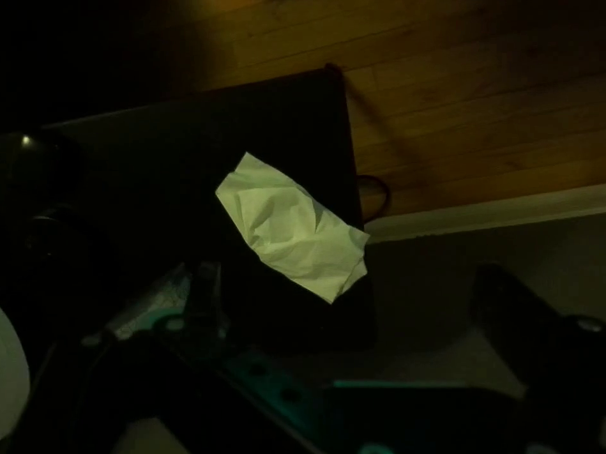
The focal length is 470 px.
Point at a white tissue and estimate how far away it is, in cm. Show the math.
Position in the image: (298, 237)
Edge pixels: (223, 181), (357, 279)
Size in the image = sqrt((357 - 223)^2 + (279 - 181)^2) = 166 px
Physical size: about 21.9 cm
Depth = focal length * physical size / size in the image = 470 * 21.9 / 166 = 62.0 cm
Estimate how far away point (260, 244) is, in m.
0.631
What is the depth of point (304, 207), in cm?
60.6
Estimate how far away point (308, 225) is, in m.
0.609
